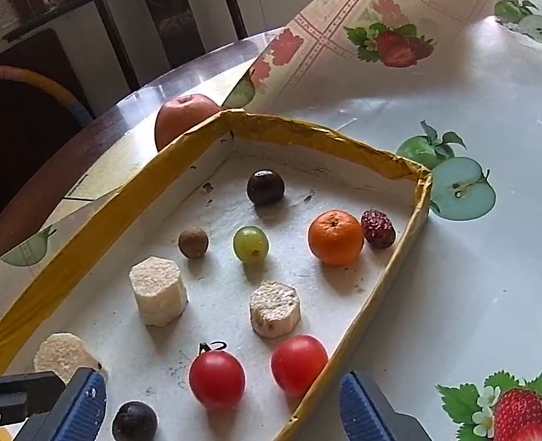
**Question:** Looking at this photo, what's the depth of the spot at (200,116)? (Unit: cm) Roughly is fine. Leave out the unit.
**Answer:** 34

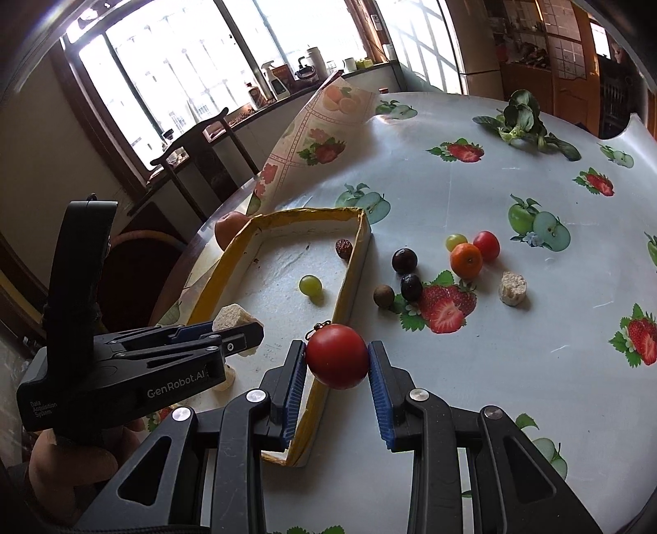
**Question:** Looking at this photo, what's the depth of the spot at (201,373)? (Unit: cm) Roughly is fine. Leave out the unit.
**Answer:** 10

